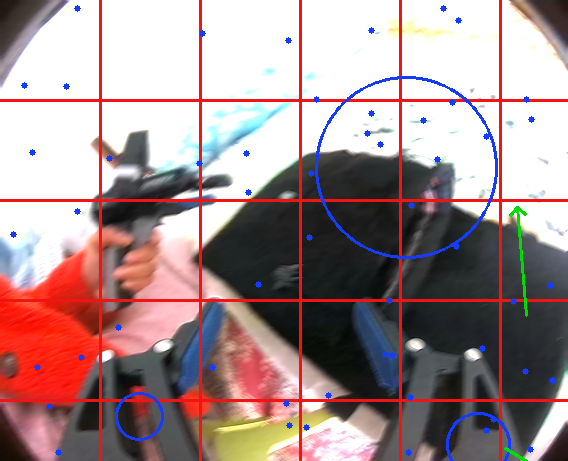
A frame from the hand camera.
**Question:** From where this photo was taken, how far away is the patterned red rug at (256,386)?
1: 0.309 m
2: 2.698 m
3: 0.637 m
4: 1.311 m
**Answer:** 3

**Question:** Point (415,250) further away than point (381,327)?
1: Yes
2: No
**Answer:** 1

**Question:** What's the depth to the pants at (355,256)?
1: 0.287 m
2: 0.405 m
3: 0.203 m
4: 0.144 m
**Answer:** 4

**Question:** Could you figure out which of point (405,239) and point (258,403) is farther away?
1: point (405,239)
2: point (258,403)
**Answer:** 2

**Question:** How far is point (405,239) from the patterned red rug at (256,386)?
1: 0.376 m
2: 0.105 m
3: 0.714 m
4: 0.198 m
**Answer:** 3

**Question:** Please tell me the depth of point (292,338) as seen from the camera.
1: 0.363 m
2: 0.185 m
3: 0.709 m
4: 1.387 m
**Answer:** 2

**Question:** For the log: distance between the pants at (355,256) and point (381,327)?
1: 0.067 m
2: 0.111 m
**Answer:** 1

